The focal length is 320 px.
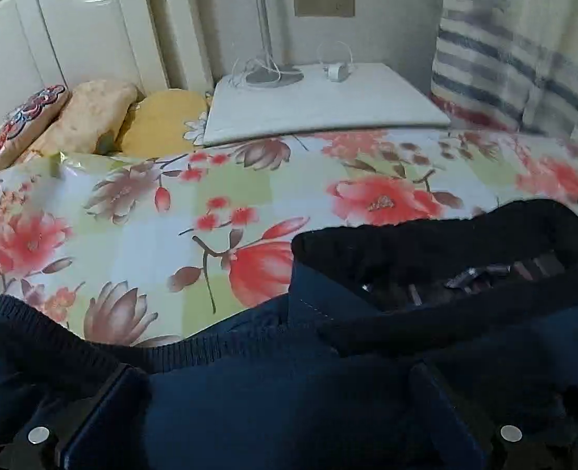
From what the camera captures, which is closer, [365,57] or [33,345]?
[33,345]

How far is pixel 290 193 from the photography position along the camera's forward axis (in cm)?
23.5

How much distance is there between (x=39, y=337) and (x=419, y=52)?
3.793 ft

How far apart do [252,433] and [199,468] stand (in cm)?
2.2

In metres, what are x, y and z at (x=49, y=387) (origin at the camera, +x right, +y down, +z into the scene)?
(-0.104, 0.062, 0.098)

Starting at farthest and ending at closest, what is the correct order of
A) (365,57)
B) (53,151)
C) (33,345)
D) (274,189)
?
(365,57)
(53,151)
(274,189)
(33,345)

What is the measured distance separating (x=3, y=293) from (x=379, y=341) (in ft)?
0.90

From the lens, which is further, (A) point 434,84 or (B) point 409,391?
(A) point 434,84

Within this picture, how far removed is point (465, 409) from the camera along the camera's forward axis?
7.1 centimetres

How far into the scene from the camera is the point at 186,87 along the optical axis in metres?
0.87

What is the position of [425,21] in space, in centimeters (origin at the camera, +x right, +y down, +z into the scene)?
(43.8, -70.4, 79.9)

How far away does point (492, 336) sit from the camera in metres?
0.11

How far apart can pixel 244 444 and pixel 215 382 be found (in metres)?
0.03

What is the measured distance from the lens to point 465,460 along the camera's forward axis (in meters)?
0.06

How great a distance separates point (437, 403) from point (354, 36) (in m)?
1.03

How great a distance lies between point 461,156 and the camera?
26.7cm

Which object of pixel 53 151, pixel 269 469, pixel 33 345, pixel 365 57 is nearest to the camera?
pixel 269 469

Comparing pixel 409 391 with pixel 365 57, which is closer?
pixel 409 391

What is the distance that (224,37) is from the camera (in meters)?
0.81

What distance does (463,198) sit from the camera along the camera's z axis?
0.23m

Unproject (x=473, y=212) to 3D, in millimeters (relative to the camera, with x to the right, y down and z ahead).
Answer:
(138, -21, 215)

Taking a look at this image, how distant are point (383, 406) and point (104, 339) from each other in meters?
0.16

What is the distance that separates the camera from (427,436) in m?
0.08
